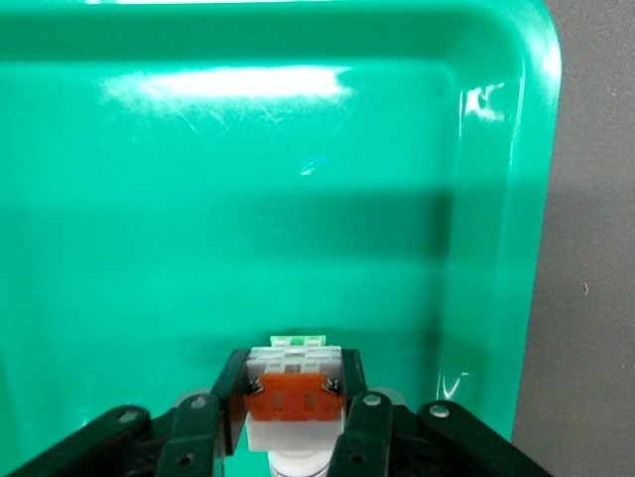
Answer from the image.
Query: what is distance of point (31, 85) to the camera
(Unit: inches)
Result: about 6.2 in
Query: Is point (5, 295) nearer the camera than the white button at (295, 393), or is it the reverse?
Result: the white button at (295, 393)
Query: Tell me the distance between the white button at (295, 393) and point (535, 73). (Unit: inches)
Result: about 5.3 in
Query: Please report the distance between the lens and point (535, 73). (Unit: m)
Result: about 0.125 m
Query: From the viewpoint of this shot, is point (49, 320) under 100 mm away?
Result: no
